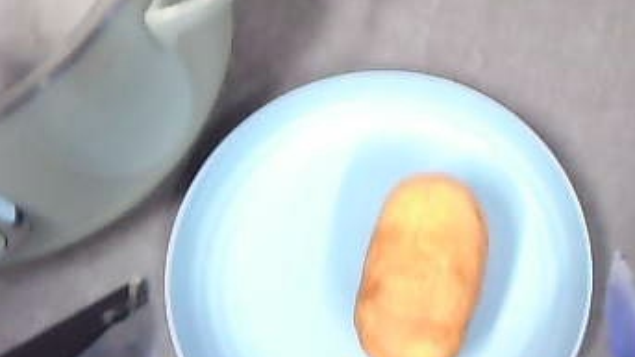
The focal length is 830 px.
Is the orange-brown potato @ (421,274) at a distance of less than 10 cm from the tips of the gripper fingers?
=> no
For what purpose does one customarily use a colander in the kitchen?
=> A colander is customarily used to drain water from foods such as pasta or washed vegetables.
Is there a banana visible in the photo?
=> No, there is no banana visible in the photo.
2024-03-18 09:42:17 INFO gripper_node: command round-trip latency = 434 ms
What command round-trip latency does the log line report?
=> The log line reports a command round-trip latency of 434 ms.
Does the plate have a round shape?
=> Yes, it does.
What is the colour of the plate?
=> Light blue.
Tell me the sideways offset of the light-blue plate @ (261,291) relative to the end effector. Answer in centimeters. Number only. Positive means right.
=> -5.9
